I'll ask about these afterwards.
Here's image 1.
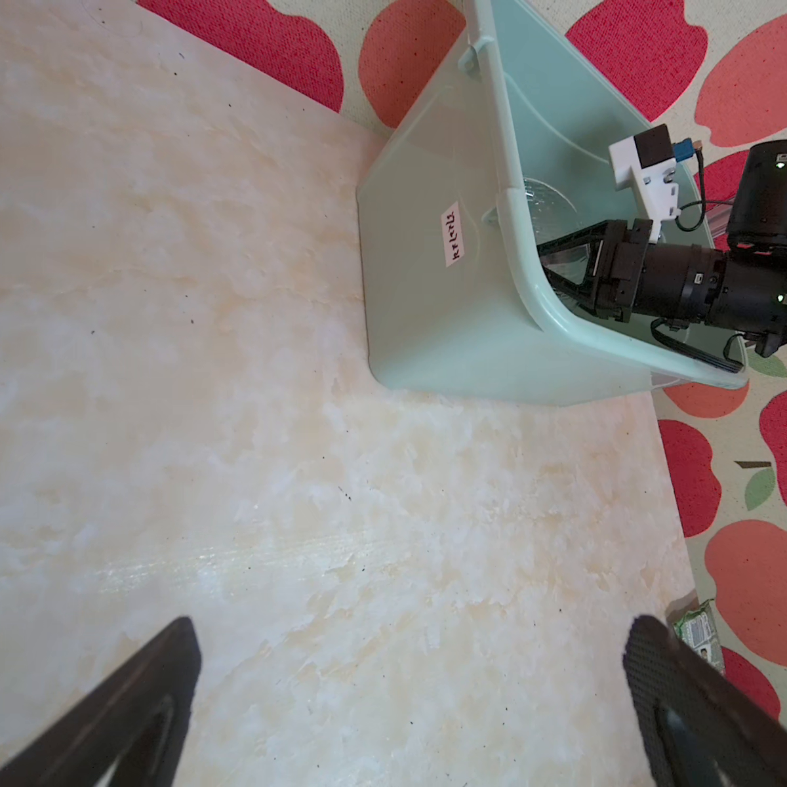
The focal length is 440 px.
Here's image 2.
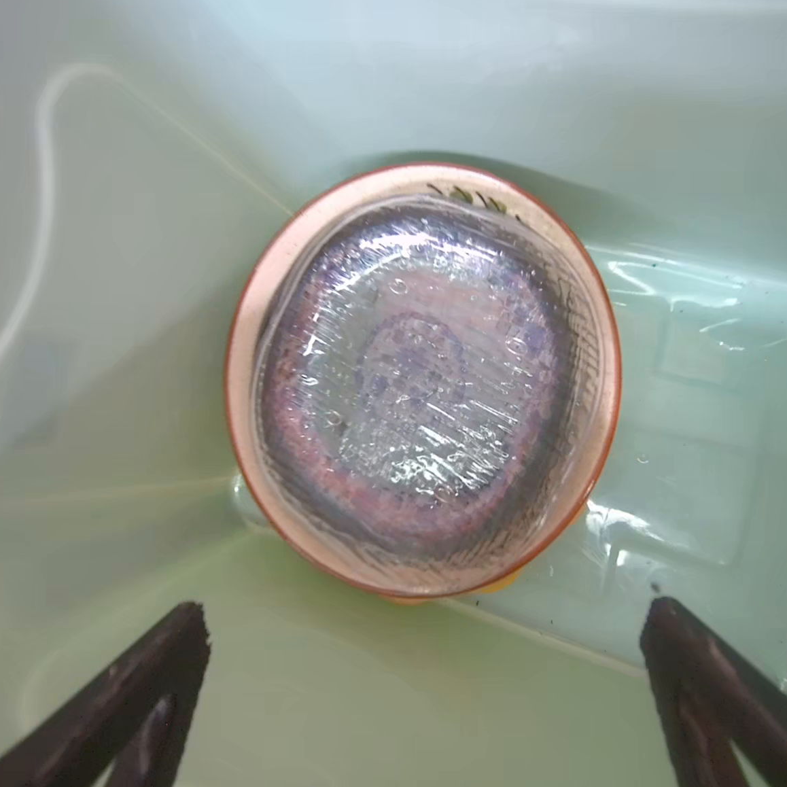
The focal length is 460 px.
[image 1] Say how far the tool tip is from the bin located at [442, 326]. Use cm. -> 23.1 centimeters
